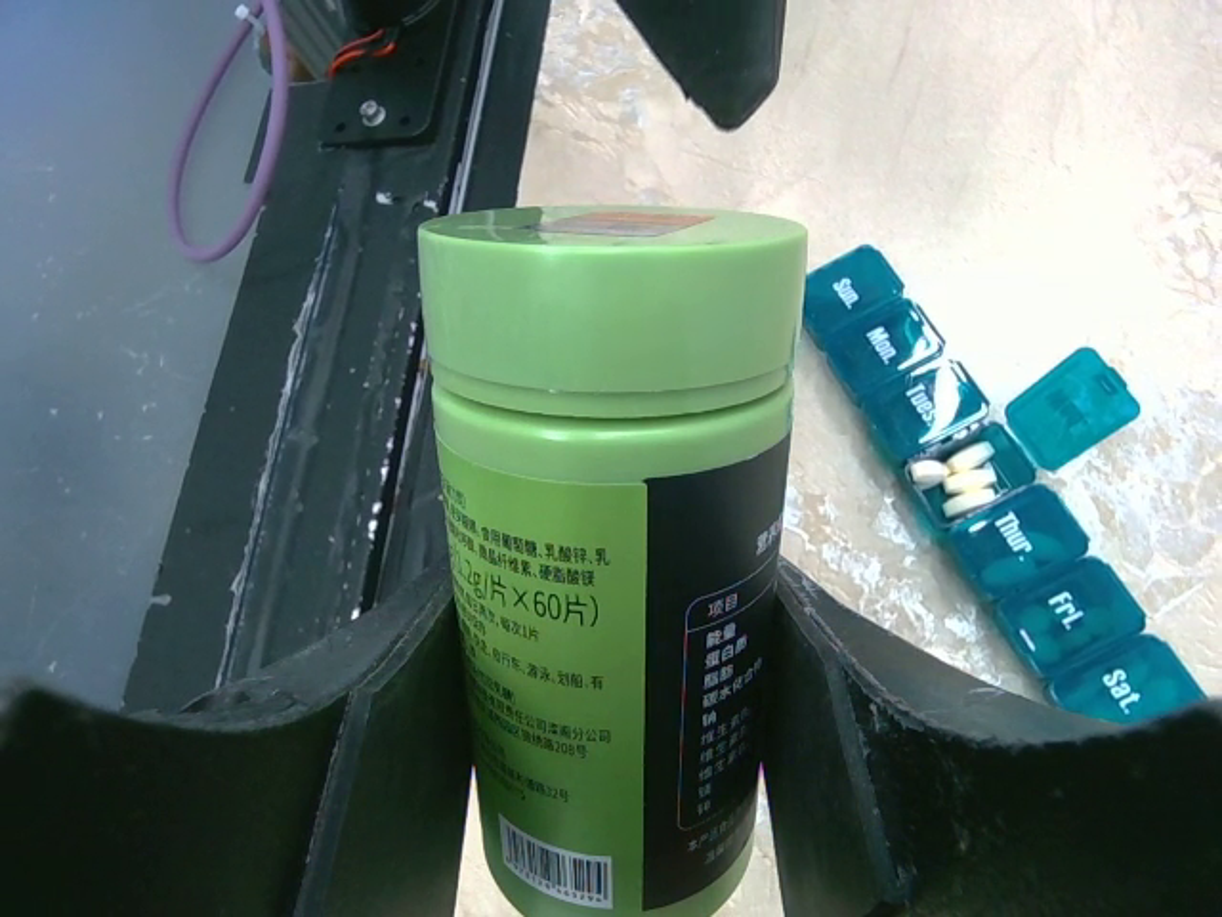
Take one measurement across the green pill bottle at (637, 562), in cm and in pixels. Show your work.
Actual span ≈ 4.3 cm
Endpoints: (451, 562), (776, 562)
Span in pixels = 776 − 451 = 325 px
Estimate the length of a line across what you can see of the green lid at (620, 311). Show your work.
Actual span ≈ 4.4 cm
Endpoints: (424, 311), (799, 311)
Span in pixels = 799 − 424 = 375 px
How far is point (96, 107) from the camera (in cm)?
47.4
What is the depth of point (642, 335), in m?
0.08
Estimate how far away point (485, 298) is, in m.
0.08
